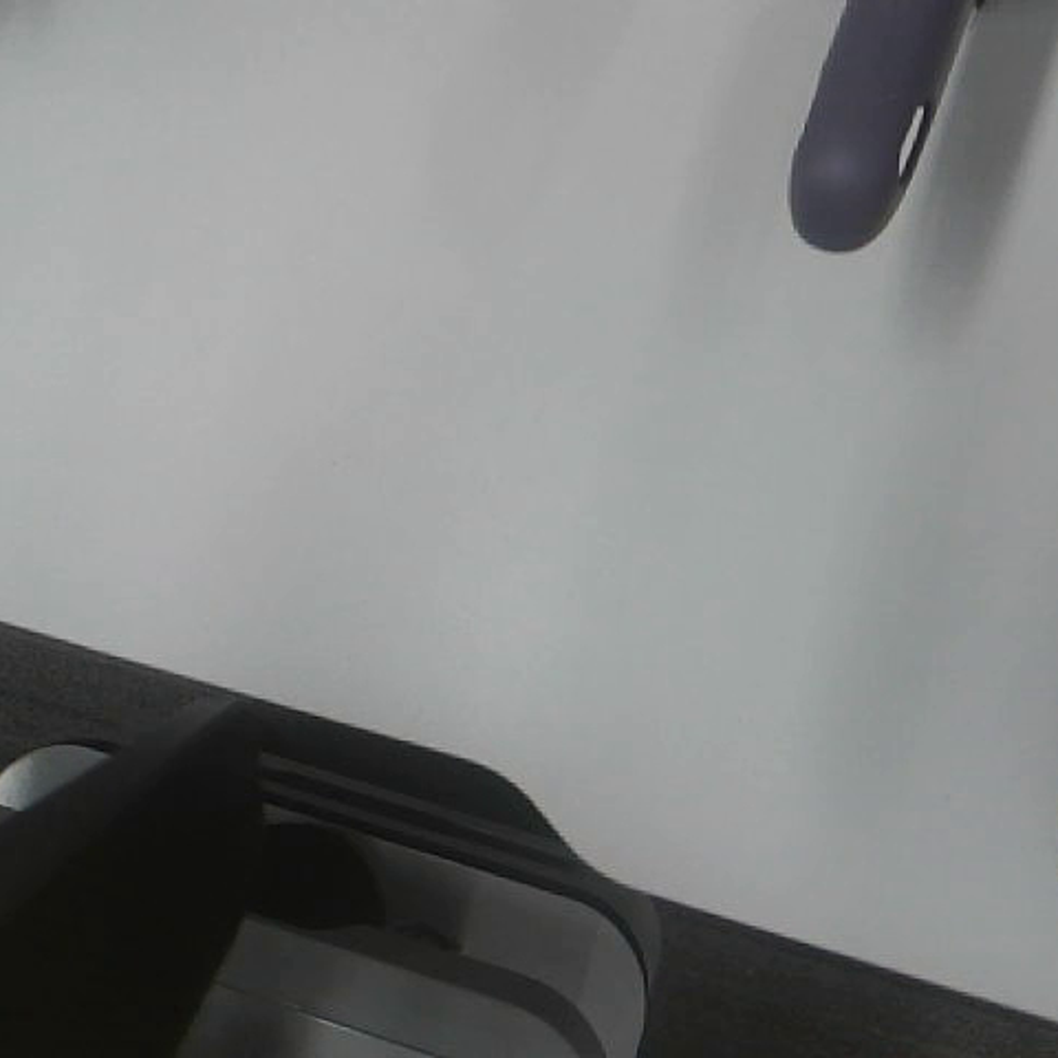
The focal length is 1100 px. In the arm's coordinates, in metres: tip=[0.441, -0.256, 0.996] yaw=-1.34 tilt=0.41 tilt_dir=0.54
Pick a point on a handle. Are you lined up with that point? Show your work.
Handle: at (891, 56)
Spot straight below the gripper: (749, 601)
Error right in the picture: about 0.037 m
Error up in the picture: about 0.140 m
Picture right, in the arm's axes = (cos(yaw), sin(yaw)) = (cos(-1.34), sin(-1.34)) = (0.229, -0.973)
Picture up, in the arm's axes = (-sin(yaw), cos(yaw)) = (0.973, 0.229)
Move = error right * picture right + error up * picture up = 0.037 * (0.229, -0.973) + 0.140 * (0.973, 0.229) = (0.145, -0.004) m
New position = tip + move = (0.441, -0.256) + (0.145, -0.004) = (0.586, -0.260) m
Length of the move = sqrt(0.145^2 + (-0.004)^2) = 0.145 m
Lined up (within 0.02 m)? 0.145 >= 0.02, so no
